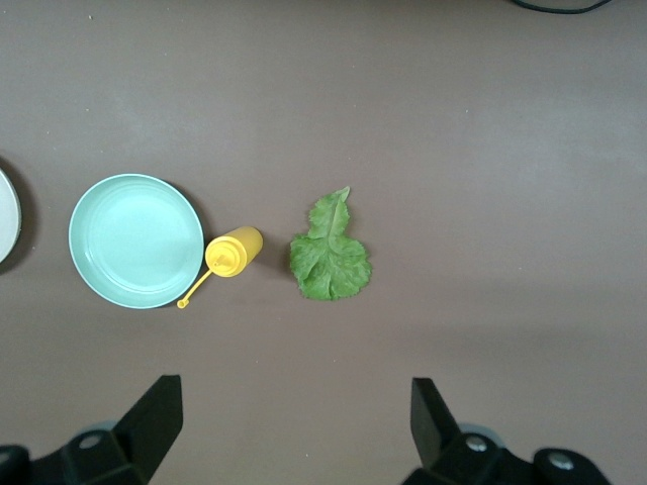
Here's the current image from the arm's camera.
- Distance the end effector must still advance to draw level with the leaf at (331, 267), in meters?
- 0.414 m
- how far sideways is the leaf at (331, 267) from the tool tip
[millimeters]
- 22 mm to the right
